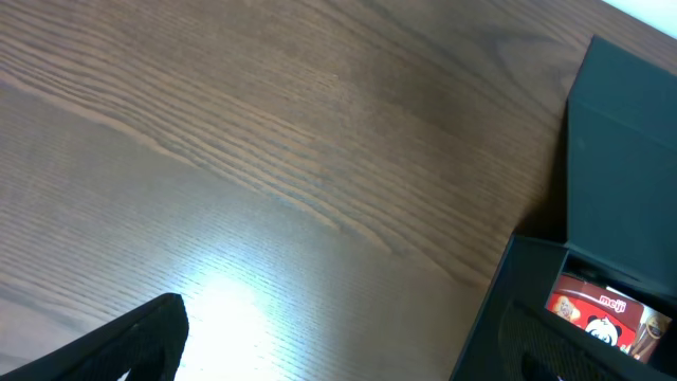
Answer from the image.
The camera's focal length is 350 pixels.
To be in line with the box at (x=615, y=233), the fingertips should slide 0.252 metres to the right.
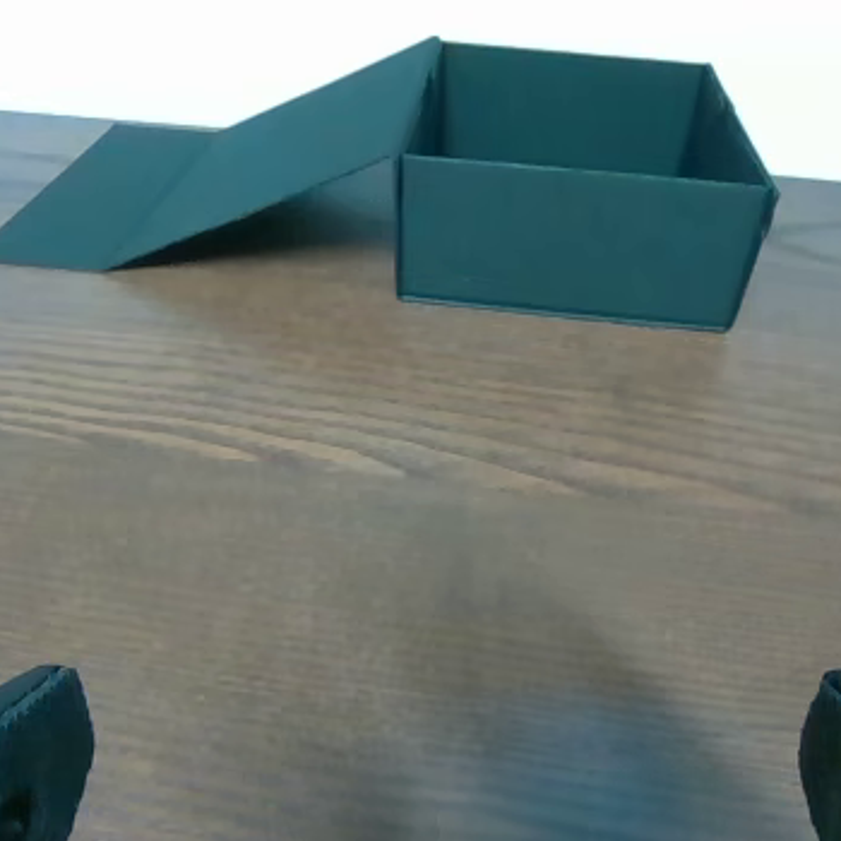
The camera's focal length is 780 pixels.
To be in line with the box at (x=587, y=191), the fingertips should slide 0.071 metres to the right.
